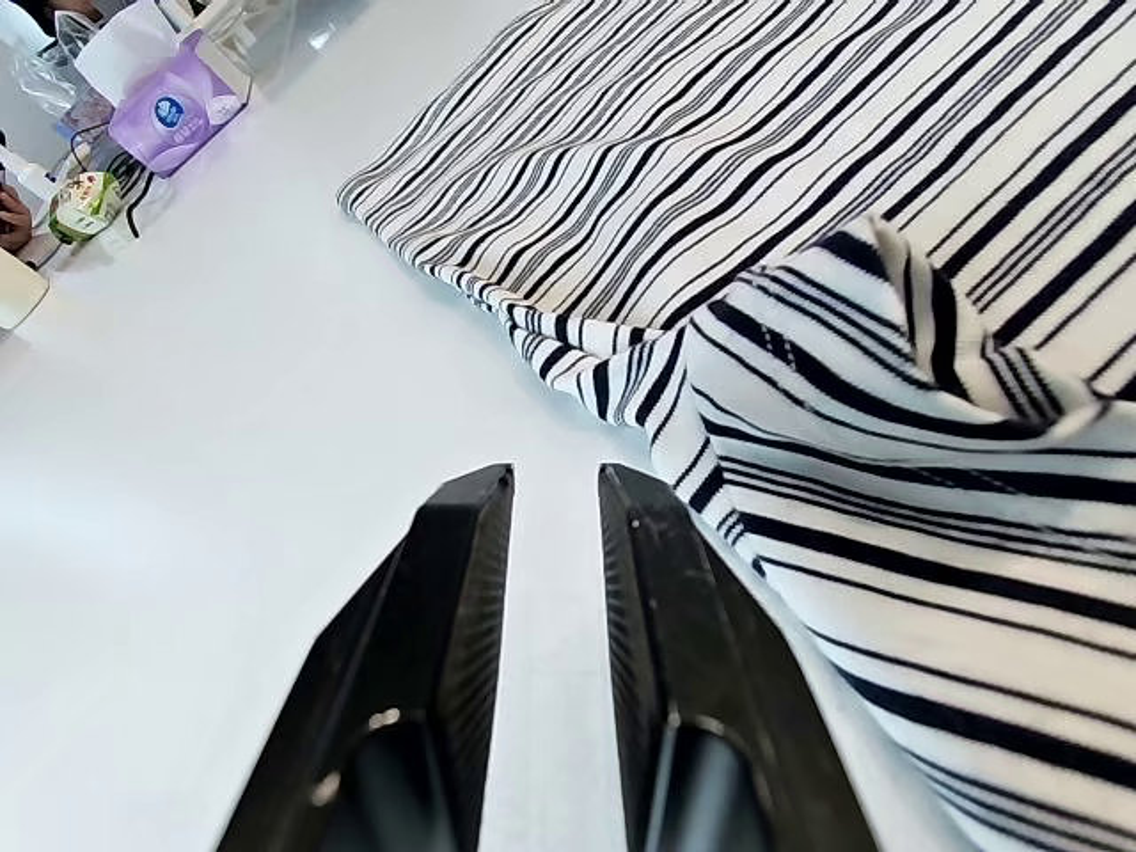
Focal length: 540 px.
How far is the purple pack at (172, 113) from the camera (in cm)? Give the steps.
Actual size ≈ 12.9 cm
Edge pixels: (131, 154), (228, 60)
Apparent size = sqrt((228 - 131)^2 + (154 - 60)^2) = 135 px
Distance from the camera = focal length * actual size / apparent size = 540 * 12.9 / 135 = 51.6 cm
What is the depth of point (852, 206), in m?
0.14
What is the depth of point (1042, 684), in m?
0.07
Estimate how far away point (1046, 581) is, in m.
0.08
